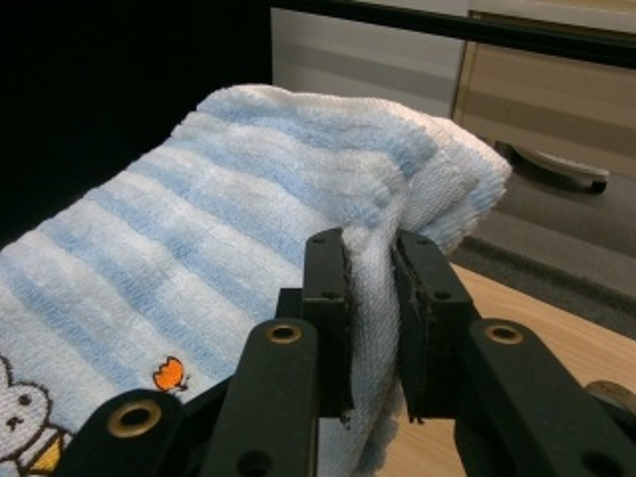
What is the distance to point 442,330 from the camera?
0.07 metres

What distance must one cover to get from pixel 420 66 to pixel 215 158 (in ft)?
4.28

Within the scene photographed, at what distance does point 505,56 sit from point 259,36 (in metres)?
0.74

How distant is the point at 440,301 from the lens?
7.5 cm

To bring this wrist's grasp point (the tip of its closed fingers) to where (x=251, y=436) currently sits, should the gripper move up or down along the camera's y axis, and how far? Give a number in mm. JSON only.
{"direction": "down", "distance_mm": 17}

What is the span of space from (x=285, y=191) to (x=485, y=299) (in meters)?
0.36

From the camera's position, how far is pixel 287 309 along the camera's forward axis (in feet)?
0.28

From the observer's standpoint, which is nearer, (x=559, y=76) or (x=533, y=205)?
(x=559, y=76)

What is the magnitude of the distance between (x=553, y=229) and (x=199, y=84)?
4.316 feet

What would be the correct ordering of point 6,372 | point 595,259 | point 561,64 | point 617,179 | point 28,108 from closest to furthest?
point 6,372, point 561,64, point 28,108, point 595,259, point 617,179

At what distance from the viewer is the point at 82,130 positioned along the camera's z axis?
132.5cm

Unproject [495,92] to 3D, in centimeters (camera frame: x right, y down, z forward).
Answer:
(52.1, -42.7, 124.6)

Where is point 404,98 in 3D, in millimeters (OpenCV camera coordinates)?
(280, -452, 1386)

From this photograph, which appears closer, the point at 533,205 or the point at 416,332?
the point at 416,332

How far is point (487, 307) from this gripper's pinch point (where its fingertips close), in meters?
0.35

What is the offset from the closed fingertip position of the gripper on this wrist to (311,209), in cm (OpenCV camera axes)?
(-1.4, -1.4, 0.7)

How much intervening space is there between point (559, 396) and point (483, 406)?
1.3 centimetres

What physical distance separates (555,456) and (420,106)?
142.6 cm

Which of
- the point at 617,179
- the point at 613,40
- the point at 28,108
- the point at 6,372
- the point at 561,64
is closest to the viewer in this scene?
the point at 6,372

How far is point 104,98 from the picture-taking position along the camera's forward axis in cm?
131.9

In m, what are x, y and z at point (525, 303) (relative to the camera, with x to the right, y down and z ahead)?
(0.207, 0.064, 0.424)

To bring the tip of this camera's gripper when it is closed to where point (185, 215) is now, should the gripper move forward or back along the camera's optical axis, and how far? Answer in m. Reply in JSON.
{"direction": "forward", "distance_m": 0.021}

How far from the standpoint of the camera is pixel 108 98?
4.353 ft

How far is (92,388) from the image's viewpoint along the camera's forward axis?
9.7cm

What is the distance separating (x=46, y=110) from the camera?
1233 millimetres

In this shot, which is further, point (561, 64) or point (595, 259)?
point (595, 259)

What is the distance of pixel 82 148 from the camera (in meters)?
1.35
